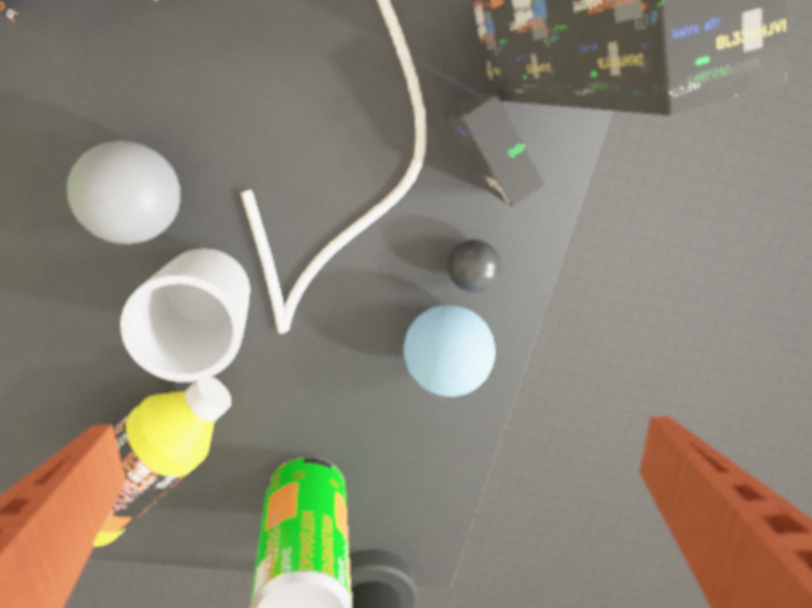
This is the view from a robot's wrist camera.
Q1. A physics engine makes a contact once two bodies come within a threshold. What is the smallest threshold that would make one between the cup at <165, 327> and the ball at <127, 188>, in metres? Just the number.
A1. 0.021

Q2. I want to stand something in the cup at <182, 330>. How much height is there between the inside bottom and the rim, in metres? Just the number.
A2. 0.068

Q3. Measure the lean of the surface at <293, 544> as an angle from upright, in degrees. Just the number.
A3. 0

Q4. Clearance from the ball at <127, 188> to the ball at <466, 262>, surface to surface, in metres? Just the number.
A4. 0.191

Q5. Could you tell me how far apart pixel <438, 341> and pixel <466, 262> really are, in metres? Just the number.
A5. 0.059

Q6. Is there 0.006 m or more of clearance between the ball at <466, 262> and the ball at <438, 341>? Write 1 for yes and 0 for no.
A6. 1

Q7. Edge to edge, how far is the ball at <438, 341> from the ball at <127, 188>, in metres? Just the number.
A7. 0.183

